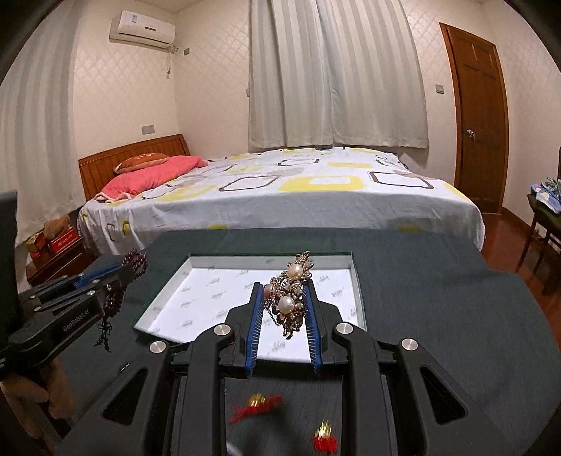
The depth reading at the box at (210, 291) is 36 centimetres.
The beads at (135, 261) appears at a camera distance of 17 centimetres.
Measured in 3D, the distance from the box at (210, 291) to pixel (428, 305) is 36 centimetres.
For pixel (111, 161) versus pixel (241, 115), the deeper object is pixel (241, 115).
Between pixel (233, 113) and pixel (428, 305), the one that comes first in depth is pixel (428, 305).
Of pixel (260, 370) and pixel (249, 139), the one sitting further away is pixel (249, 139).
